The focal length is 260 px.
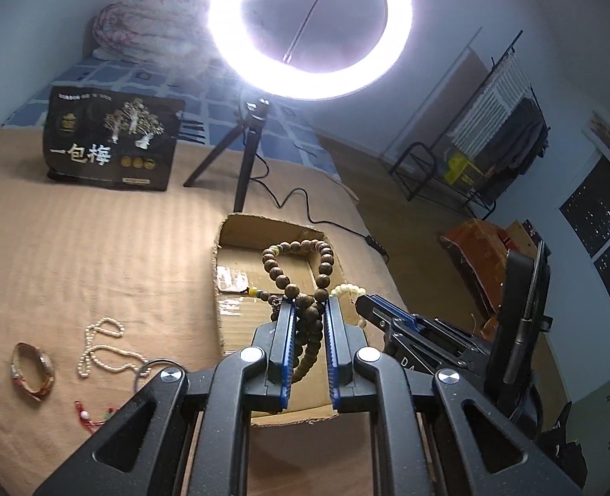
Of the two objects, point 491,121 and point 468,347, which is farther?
point 491,121

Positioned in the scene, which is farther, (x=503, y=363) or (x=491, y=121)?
(x=491, y=121)

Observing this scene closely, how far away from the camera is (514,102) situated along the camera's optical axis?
1.342 meters

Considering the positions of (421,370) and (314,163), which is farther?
(314,163)

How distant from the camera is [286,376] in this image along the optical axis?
0.076 m

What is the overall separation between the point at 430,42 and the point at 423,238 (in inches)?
57.21

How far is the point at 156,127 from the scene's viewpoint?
0.306 metres

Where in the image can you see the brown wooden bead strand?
(303, 267)

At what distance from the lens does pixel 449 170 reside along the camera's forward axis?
188.2 centimetres

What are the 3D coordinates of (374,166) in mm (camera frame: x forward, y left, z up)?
(1924, -544, 635)

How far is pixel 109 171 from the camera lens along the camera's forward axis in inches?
11.99

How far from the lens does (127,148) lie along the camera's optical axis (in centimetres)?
30.0

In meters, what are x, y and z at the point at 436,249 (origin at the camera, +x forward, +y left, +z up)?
(1.540, -0.845, -0.015)

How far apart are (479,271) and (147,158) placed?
5.620 ft

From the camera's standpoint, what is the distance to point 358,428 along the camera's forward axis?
0.285m

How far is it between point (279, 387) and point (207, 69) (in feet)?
3.660

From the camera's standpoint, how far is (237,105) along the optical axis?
2.466ft

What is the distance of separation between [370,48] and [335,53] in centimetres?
4.8
